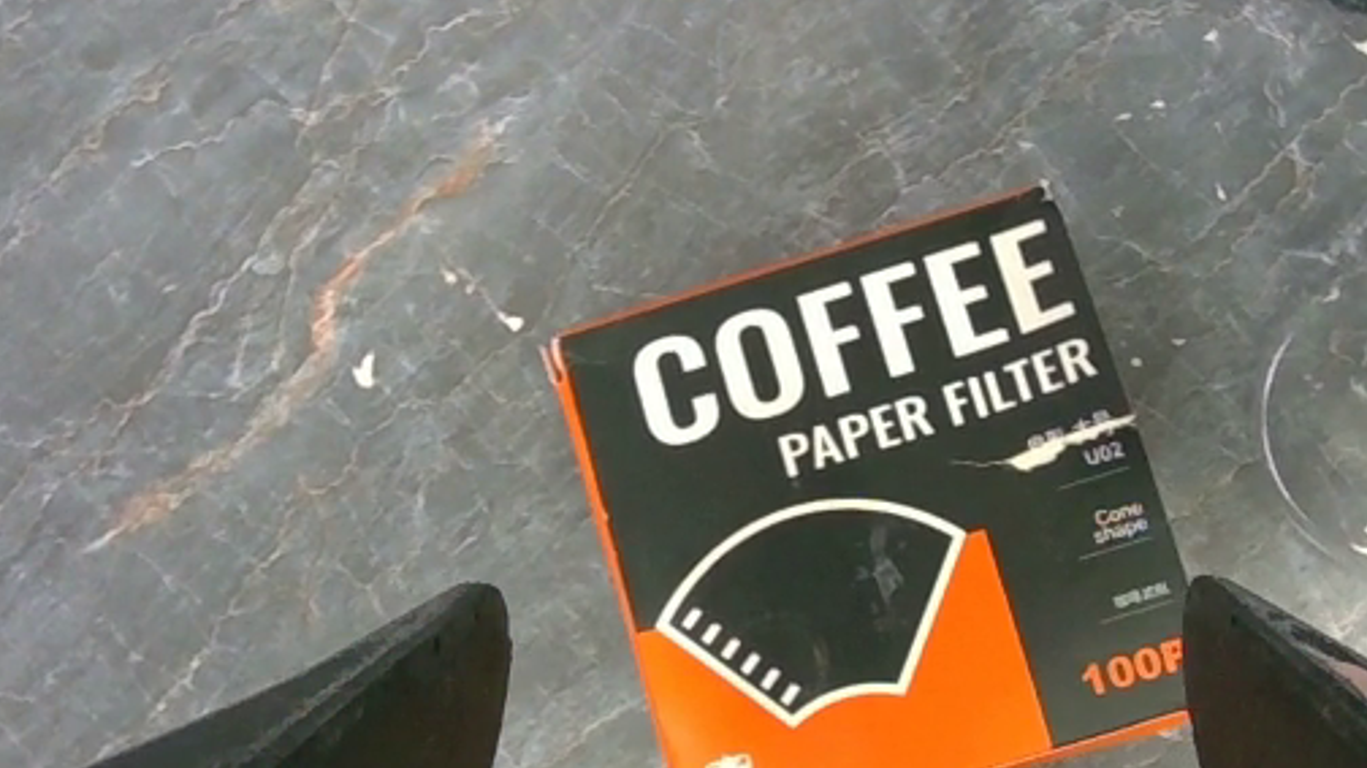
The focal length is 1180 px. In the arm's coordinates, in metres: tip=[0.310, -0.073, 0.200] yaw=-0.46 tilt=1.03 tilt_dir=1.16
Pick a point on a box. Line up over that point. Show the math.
Box: at (904, 582)
Where the gripper would land: (893, 621)
Gap right in the image ≈ 0.002 m
Gap up in the image ≈ 0.009 m
Image right, in the arm's axes = (cos(yaw), sin(yaw)) = (cos(-0.46), sin(-0.46)) = (0.896, -0.444)
Image up, in the arm's axes = (-sin(yaw), cos(yaw)) = (0.444, 0.896)
Move = gap right * image right + gap up * image up = 0.002 * (0.896, -0.444) + 0.009 * (0.444, 0.896) = (0.006, 0.007) m
Target = tip + move = (0.310, -0.073) + (0.006, 0.007) = (0.316, -0.066) m
Length of the move = sqrt(0.006^2 + 0.007^2) = 0.009 m
Lined up already (within 0.02 m)? 0.009 < 0.02, so yes
